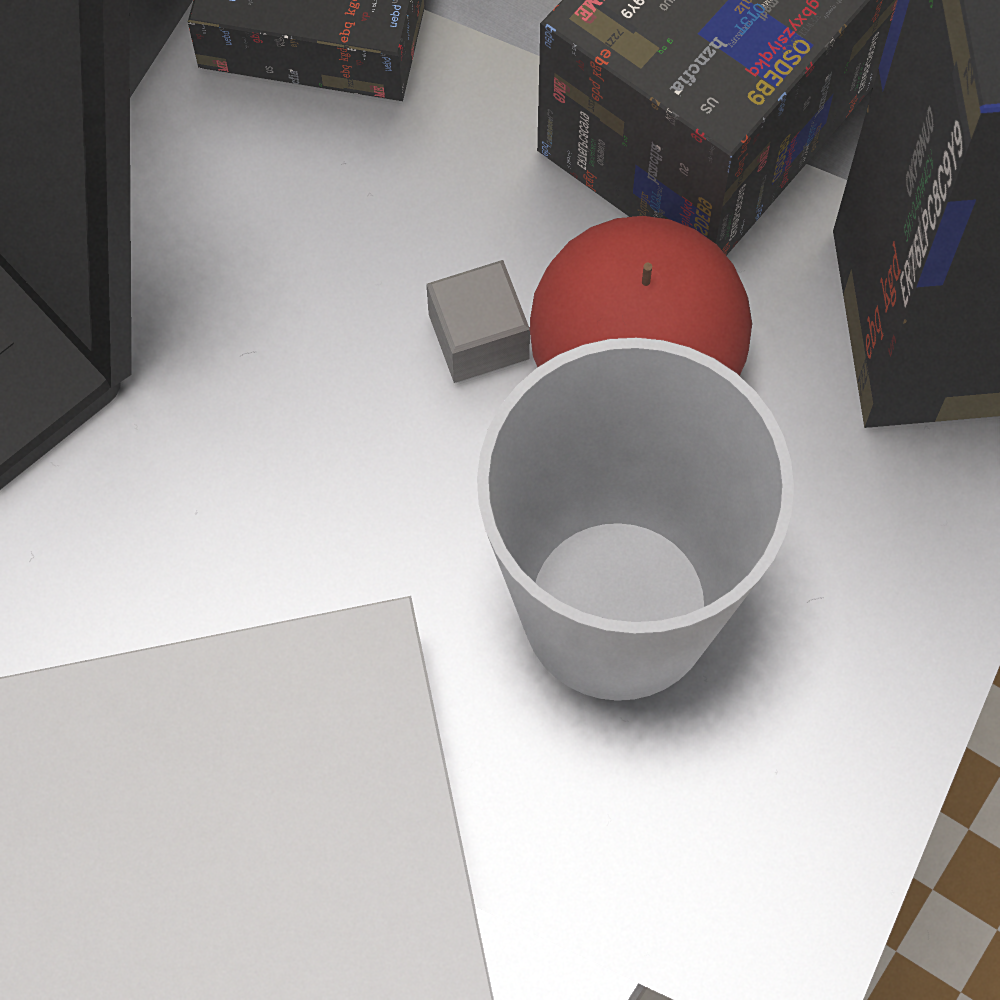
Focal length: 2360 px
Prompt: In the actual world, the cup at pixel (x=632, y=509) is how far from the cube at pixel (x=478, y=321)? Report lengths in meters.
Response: 0.07 m.

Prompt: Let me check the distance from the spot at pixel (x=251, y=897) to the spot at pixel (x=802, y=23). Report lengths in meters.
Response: 0.30 m.

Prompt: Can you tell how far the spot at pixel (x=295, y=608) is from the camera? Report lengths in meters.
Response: 0.71 m.

